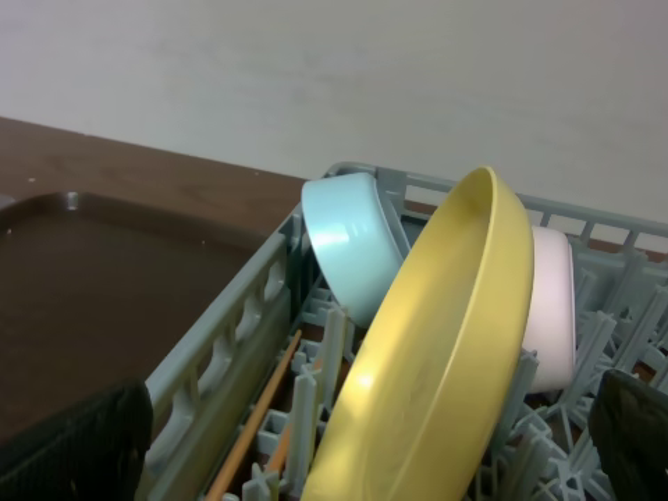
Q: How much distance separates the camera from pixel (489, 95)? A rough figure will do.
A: 52 cm
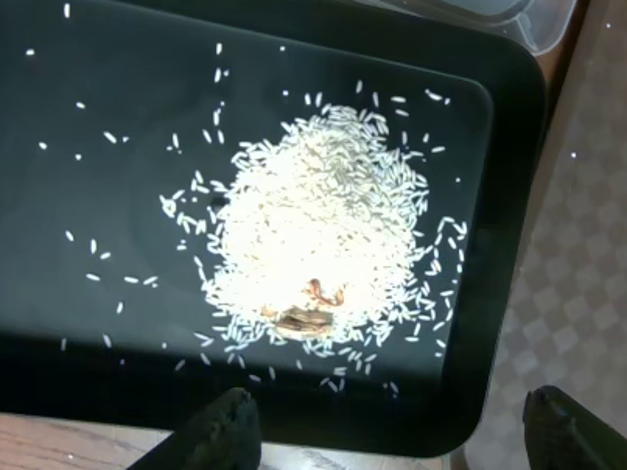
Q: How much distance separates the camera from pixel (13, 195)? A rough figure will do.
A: 25 cm
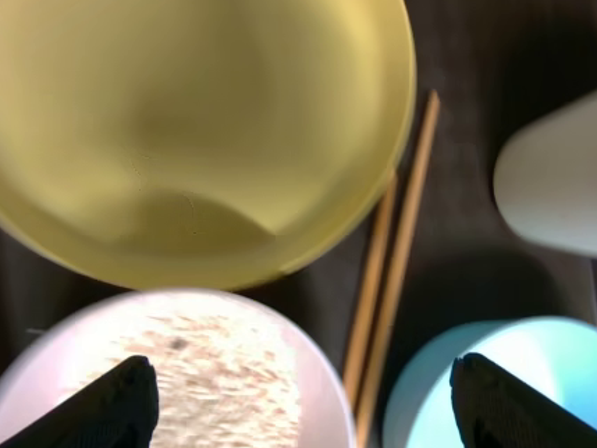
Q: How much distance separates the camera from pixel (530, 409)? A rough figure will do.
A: 7 cm
